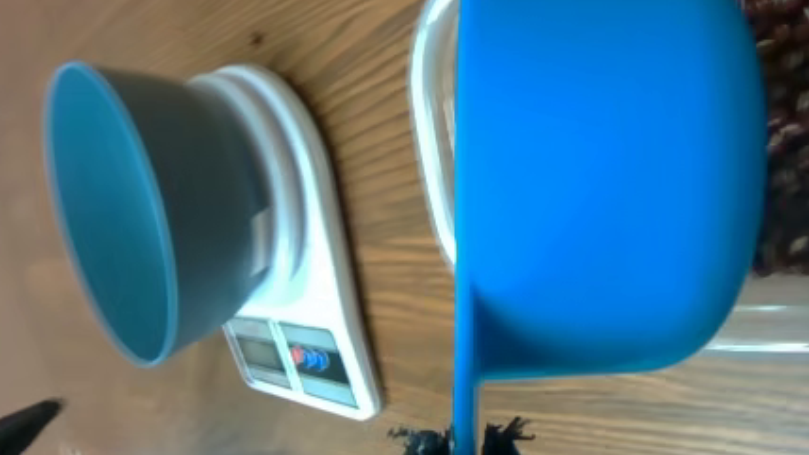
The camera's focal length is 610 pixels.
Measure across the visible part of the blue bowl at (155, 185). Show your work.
Physical size ≈ 13.7 cm
Edge pixels: (111, 70), (207, 332)
Size in pixels = √((207 − 111)² + (332 − 70)²) = 279 px
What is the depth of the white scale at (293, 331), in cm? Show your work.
Physical size ≈ 21.8 cm
Edge pixels: (239, 64), (310, 404)
Size in pixels = √((310 − 239)² + (404 − 64)²) = 347 px
Depth = focal length × physical size ÷ size in pixels = 610 × 21.8 ÷ 347 = 38.3 cm
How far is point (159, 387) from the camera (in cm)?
64.6
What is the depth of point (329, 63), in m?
0.337
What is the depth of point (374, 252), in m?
0.348
